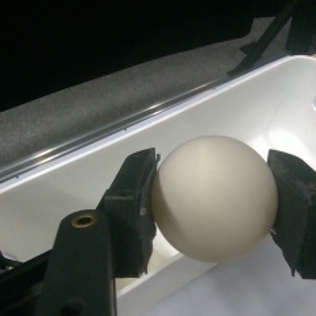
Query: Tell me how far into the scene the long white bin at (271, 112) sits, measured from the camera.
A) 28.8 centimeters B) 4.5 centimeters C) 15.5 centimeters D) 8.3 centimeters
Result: A
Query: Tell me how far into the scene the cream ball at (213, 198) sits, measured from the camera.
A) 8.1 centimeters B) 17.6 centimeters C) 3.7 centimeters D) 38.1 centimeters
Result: A
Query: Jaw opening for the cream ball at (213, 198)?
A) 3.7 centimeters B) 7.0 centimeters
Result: A
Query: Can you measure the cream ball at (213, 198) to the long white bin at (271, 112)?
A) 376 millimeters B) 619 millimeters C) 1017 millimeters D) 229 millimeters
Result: D
